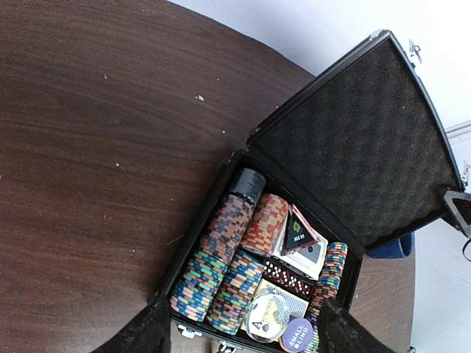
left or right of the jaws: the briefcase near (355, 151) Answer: right
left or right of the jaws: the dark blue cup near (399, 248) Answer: right
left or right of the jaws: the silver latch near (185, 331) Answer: left
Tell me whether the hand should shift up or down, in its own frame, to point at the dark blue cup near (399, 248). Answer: down
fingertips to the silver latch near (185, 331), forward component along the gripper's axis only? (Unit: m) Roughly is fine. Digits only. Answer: 0.07
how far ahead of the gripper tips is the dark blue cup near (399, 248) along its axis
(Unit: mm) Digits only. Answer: 242
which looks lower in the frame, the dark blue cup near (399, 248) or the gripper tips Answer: The gripper tips.
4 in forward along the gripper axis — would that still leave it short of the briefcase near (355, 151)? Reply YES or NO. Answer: YES.
